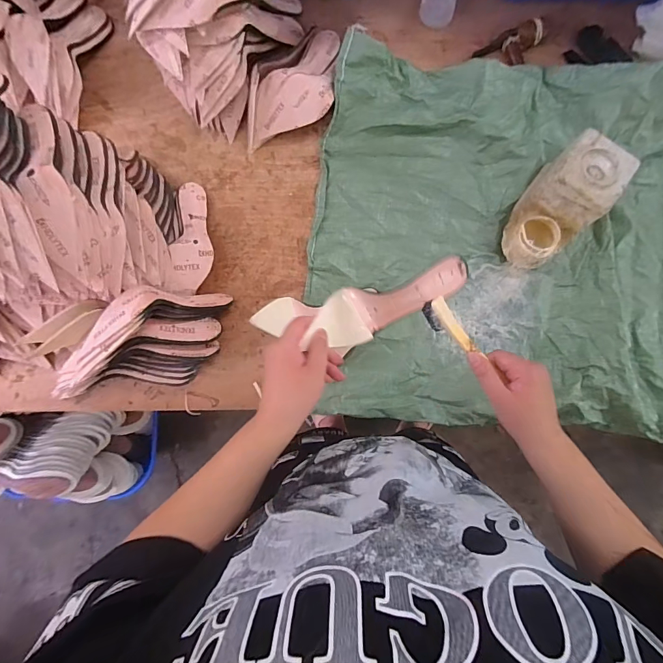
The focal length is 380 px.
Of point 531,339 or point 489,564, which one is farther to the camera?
point 531,339

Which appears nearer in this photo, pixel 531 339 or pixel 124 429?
pixel 531 339

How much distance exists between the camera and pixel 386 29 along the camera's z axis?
2.295 feet

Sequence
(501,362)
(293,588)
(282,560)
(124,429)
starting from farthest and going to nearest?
1. (124,429)
2. (501,362)
3. (282,560)
4. (293,588)

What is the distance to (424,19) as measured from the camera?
27.04 inches

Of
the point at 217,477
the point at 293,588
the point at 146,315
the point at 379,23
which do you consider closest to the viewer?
the point at 293,588

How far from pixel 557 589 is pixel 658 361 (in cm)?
58.1

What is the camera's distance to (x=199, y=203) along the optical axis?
68.8 cm

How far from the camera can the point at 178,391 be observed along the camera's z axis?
0.690 m

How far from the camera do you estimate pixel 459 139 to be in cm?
67.6

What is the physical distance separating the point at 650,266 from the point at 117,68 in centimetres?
103.3

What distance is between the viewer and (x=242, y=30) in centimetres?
61.0

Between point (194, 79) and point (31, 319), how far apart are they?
18.69 inches

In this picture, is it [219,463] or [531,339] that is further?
[531,339]

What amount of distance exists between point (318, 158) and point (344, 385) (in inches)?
16.54

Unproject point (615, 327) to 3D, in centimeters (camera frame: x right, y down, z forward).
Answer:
(47.2, -0.8, 60.3)

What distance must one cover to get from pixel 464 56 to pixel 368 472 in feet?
2.491

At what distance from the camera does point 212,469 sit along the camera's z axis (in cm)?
40.2

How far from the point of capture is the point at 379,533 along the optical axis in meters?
0.273

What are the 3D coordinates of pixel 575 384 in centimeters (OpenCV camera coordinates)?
(40.0, 8.5, 60.2)

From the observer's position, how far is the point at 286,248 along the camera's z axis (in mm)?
699

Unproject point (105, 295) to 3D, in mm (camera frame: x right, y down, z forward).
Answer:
(-332, -56, 592)

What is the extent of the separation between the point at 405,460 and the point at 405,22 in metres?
0.790
